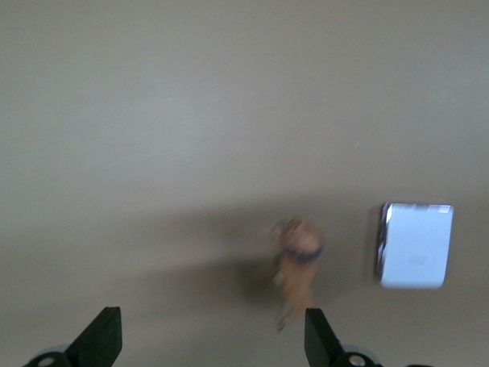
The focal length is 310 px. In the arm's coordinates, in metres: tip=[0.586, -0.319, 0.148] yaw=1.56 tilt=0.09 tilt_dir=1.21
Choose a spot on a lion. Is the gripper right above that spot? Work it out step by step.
Lion: pixel (297, 262)
Going straight down, the gripper lands at: (210, 240)
Error right in the image ≈ 0.076 m
Error up in the image ≈ -0.010 m
Image right, in the arm's axes = (cos(yaw), sin(yaw)) = (cos(1.56), sin(1.56)) = (0.011, 1.000)
Image up, in the arm's axes = (-sin(yaw), cos(yaw)) = (-1.000, 0.011)
Move = error right · image right + error up · image up = 0.076 · (0.011, 1.000) + (-0.010) · (-1.000, 0.011) = (0.011, 0.076) m
Goal = tip + move = (0.586, -0.319) + (0.011, 0.076) = (0.597, -0.243) m
Distance to move = √(0.011² + 0.076²) = 0.077 m
Lined up (within 0.02 m)? 0.077 ≥ 0.02, so no
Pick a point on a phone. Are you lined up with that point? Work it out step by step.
Phone: pixel (414, 244)
Going straight down, the gripper lands at: (210, 240)
Error right in the image ≈ 0.212 m
Error up in the image ≈ -0.010 m
Image right, in the arm's axes = (cos(yaw), sin(yaw)) = (cos(1.56), sin(1.56)) = (0.011, 1.000)
Image up, in the arm's axes = (-sin(yaw), cos(yaw)) = (-1.000, 0.011)
Move = error right · image right + error up · image up = 0.212 · (0.011, 1.000) + (-0.010) · (-1.000, 0.011) = (0.012, 0.212) m
Goal = tip + move = (0.586, -0.319) + (0.012, 0.212) = (0.598, -0.107) m
Distance to move = √(0.012² + 0.212²) = 0.212 m
Lined up (within 0.02 m)? 0.212 ≥ 0.02, so no
